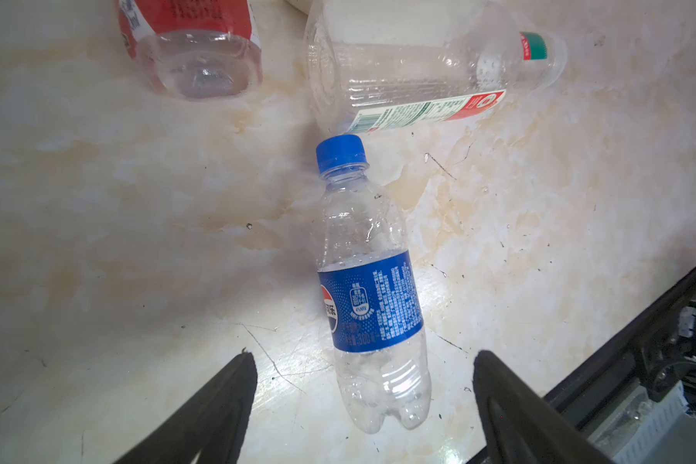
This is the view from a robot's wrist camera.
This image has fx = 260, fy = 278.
Q1. how far is the blue bottle near <371, 305> in front of gripper along the direction its pointing
Measure in centimetres.
A1. about 3.9 cm

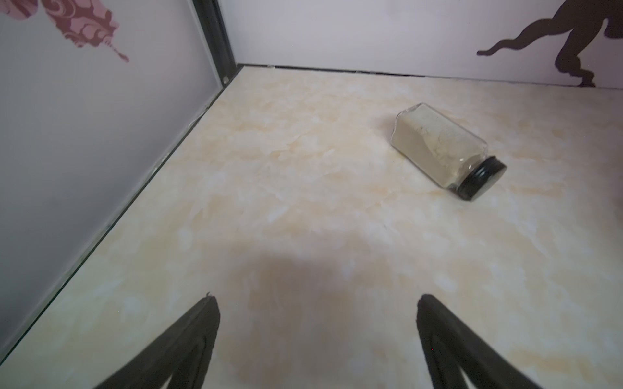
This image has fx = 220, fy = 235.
Q2. how far is the black lid near <481, 178> in front of gripper along the direction its pointing
Measure in centimetres.
A2. about 11.0 cm

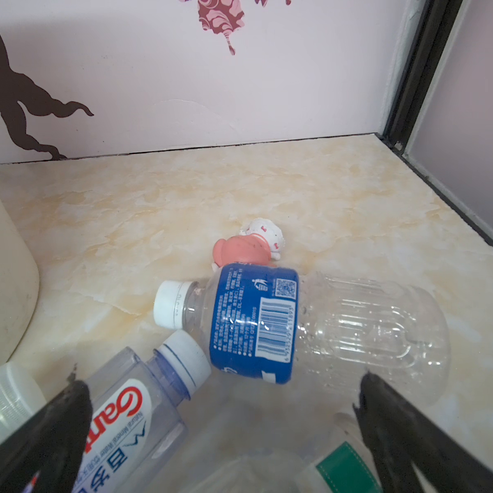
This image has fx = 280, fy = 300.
Q3. how far is the small pink toy near <245, 247> in front of gripper along the direction its pointing
Measure in centimetres.
A3. about 13.9 cm

